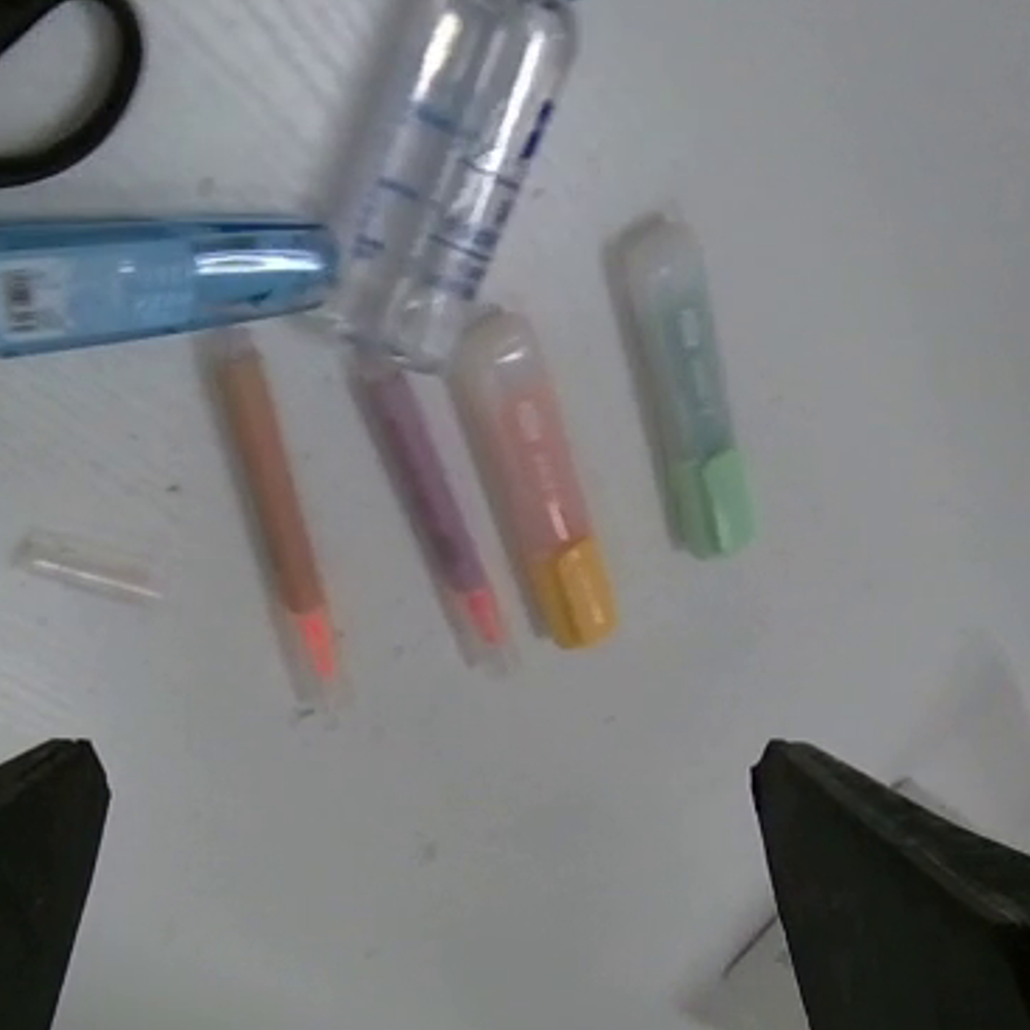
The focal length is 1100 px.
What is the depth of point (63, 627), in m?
0.280
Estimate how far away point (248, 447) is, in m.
0.275
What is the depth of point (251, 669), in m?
0.316
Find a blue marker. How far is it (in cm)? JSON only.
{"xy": [54, 282], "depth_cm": 22.6}
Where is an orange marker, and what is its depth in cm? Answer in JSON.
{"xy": [242, 380], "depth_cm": 26.3}
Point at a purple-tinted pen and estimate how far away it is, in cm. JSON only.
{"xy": [385, 394], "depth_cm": 28.6}
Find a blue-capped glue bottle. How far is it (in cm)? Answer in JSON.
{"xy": [484, 51], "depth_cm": 24.0}
